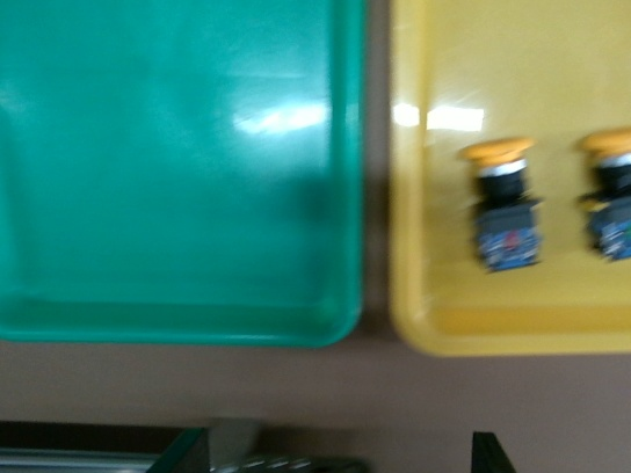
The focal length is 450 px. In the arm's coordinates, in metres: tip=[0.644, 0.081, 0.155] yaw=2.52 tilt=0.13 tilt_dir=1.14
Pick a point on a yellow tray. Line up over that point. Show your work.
Yellow tray: pixel (555, 72)
Going straight down, the gripper lands at: (350, 321)
Offset right in the image ≈ 0.131 m
Offset up in the image ≈ 0.154 m
Image right, in the arm's axes = (cos(yaw), sin(yaw)) = (cos(2.52), sin(2.52)) = (-0.813, 0.582)
Image up, in the arm's axes = (-sin(yaw), cos(yaw)) = (-0.582, -0.813)
Move = offset right · image right + offset up · image up = 0.131 · (-0.813, 0.582) + 0.154 · (-0.582, -0.813) = (-0.196, -0.049) m
Goal = tip + move = (0.644, 0.081) + (-0.196, -0.049) = (0.448, 0.032) m
Distance to move = √((-0.196)² + (-0.049)²) = 0.202 m
Lined up to begin with (within 0.02 m)? 0.202 ≥ 0.02, so no
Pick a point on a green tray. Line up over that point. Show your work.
Green tray: pixel (181, 133)
Going straight down, the gripper lands at: (350, 321)
Offset right in the image ≈ -0.103 m
Offset up in the image ≈ 0.120 m
Image right, in the arm's axes = (cos(yaw), sin(yaw)) = (cos(2.52), sin(2.52)) = (-0.813, 0.582)
Image up, in the arm's axes = (-sin(yaw), cos(yaw)) = (-0.582, -0.813)
Move = offset right · image right + offset up · image up = -0.103 · (-0.813, 0.582) + 0.120 · (-0.582, -0.813) = (0.014, -0.158) m
Goal = tip + move = (0.644, 0.081) + (0.014, -0.158) = (0.658, -0.077) m
Distance to move = √(0.014² + (-0.158)²) = 0.159 m
Lined up to begin with (within 0.02 m)? 0.159 ≥ 0.02, so no
